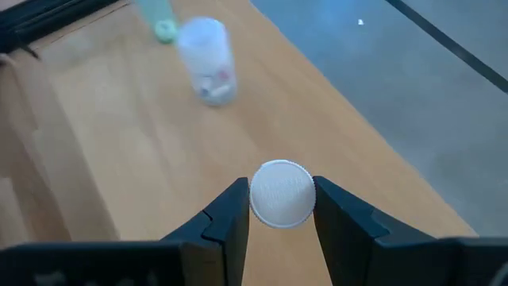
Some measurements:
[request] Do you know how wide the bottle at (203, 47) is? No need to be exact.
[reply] 3cm.
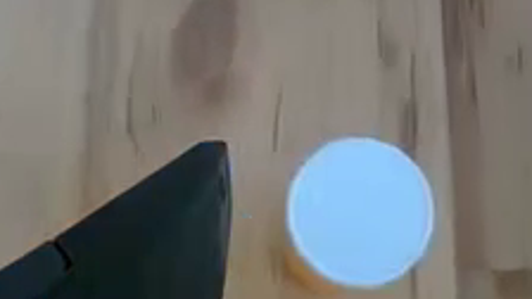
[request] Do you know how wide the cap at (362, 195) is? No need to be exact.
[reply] 3cm.
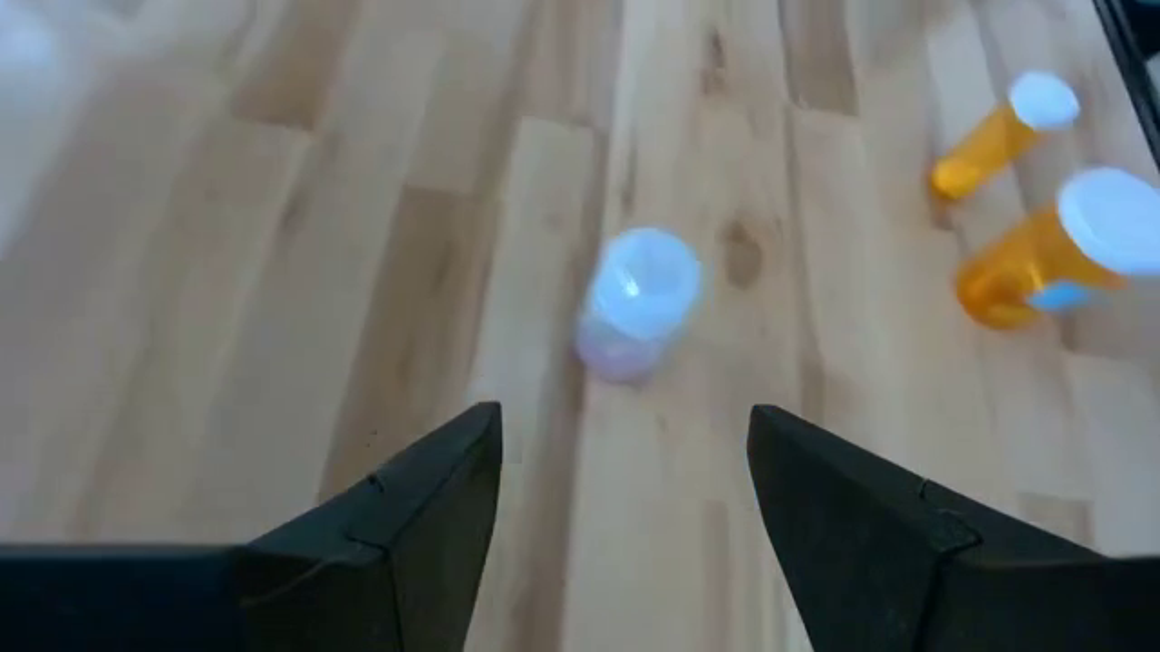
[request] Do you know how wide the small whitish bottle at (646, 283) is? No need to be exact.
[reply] 3cm.
